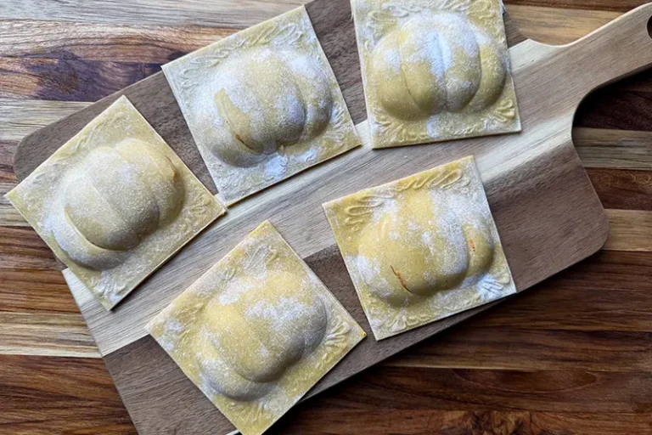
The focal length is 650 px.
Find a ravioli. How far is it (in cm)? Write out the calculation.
Pixel: (115, 202)
Edges: (22, 214), (209, 192)
Span in pixels = sqrt((209 - 22)^2 + (214 - 192)^2) = 188 px
True span: about 8.0 cm
Distance = focal length * true span / span in pixels = 650 * 8.0 / 188 = 27.7 cm
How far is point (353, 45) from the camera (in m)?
0.29
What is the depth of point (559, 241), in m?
0.29
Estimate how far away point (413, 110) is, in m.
0.28
